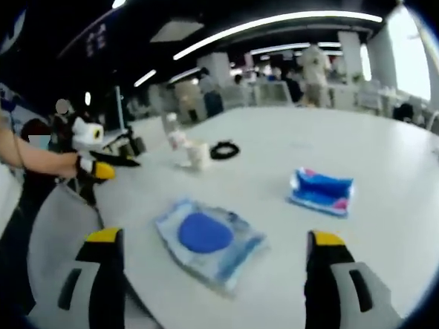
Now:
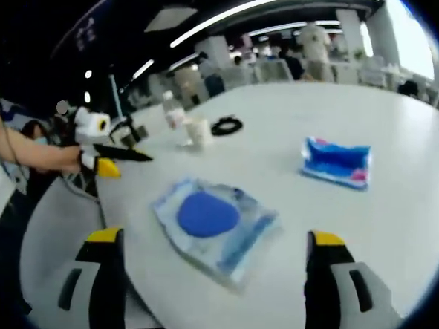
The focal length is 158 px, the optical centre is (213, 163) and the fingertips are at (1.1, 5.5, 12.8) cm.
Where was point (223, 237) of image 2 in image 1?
[219, 253]
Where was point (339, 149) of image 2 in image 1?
[326, 180]
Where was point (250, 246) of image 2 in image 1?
[242, 261]
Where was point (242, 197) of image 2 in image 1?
[236, 220]
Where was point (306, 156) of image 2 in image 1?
[294, 186]
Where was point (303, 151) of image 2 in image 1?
[292, 182]
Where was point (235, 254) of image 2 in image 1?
[229, 267]
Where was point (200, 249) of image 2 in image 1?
[198, 263]
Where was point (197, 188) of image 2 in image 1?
[195, 209]
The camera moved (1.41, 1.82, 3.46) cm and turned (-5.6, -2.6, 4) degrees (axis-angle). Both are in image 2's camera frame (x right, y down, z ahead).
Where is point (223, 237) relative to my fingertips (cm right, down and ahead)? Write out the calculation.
Same point in image 1: (219, 253)
Lens distortion: too large to triangulate
Depth: about 18.2 cm
Right of the camera: about 1.3 cm
Down from the camera: about 9.3 cm
From the fingertips = (right, down, depth) - fingertips = (1.3, 9.3, 18.2) - (1.1, 5.5, 12.8) = (0.2, 3.8, 5.4) cm
If I closed now, would that point be between the fingertips? no
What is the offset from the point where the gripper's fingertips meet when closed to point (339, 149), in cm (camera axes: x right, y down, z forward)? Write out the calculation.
Same point in image 1: (326, 180)
Lens distortion: too large to triangulate
Depth: about 20.8 cm
Right of the camera: about 21.7 cm
Down from the camera: about -2.3 cm
From the fingertips = (right, down, depth) - fingertips = (21.7, -2.3, 20.8) - (1.1, 5.5, 12.8) = (20.6, -7.8, 8.0) cm
If I closed now, would that point be between the fingertips? no
